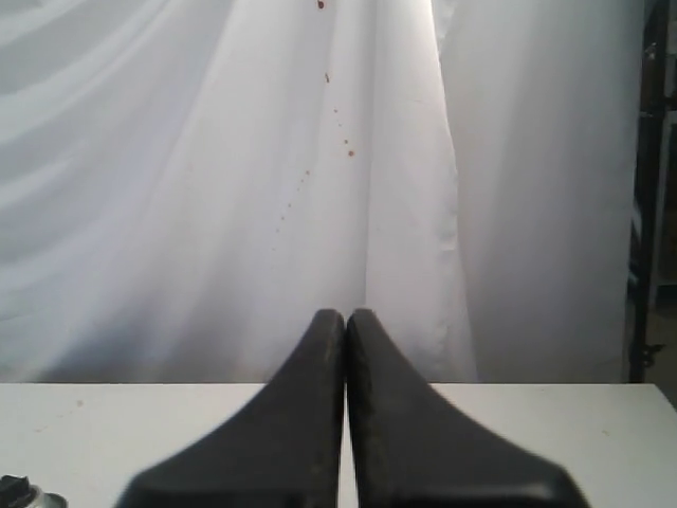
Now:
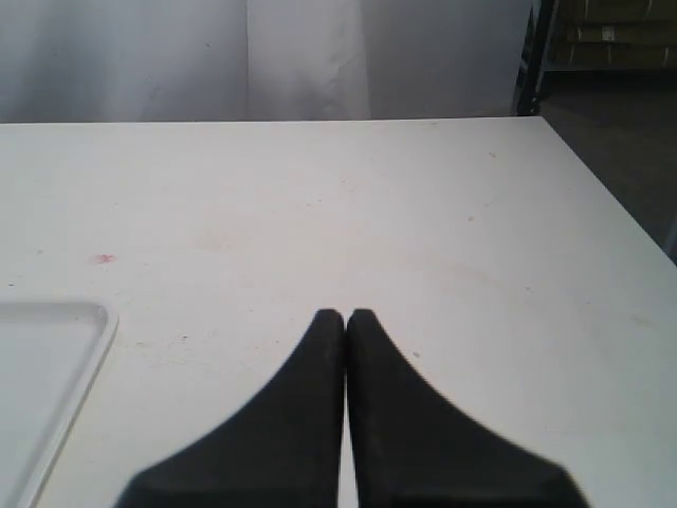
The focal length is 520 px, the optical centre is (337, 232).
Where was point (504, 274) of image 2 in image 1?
out of view
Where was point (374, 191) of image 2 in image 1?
hidden
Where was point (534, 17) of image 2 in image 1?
[633, 280]
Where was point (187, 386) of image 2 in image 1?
out of view
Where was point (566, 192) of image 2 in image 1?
out of view
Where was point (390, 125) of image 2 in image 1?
[501, 393]
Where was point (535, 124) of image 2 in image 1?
[653, 395]
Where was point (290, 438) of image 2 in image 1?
on the gripper
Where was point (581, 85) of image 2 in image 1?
out of view
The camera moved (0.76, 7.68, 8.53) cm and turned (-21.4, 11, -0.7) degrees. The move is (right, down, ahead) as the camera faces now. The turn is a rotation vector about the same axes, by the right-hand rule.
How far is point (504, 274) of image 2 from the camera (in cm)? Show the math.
Same point in image 1: out of view, so can't triangulate
Estimated depth ≈ 41.7 cm
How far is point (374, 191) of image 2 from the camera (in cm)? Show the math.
Same point in image 1: hidden, so can't triangulate
Estimated depth ≈ 52.5 cm
